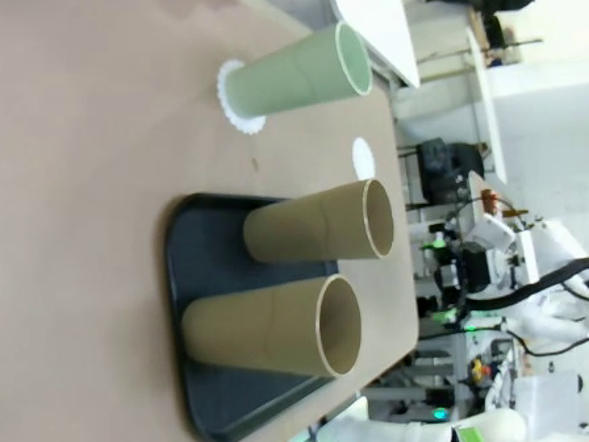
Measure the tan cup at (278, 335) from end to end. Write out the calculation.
Physical size ~ 16.7 cm
Edges: (187, 351), (360, 321)
Apparent size = sqrt((360 - 187)**2 + (351 - 321)**2) = 176 px
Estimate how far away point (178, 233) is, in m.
0.461
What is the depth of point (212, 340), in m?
0.423
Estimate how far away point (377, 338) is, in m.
0.872
